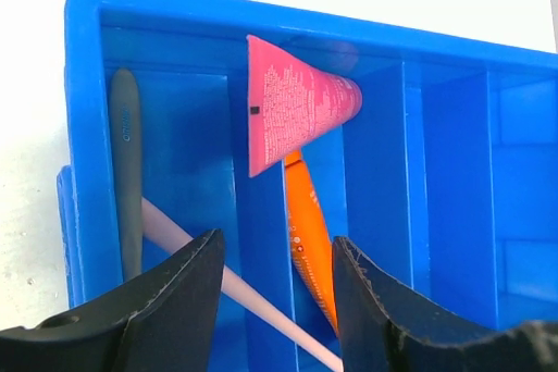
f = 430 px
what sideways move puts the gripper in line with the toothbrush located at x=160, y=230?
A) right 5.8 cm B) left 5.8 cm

B

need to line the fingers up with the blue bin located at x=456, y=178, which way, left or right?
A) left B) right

B

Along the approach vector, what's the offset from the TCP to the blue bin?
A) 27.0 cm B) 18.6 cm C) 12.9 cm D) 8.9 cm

C

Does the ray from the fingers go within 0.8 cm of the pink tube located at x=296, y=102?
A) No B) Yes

A

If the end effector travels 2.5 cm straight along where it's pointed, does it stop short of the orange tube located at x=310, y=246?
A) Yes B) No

A

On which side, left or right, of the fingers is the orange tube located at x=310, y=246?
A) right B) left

A

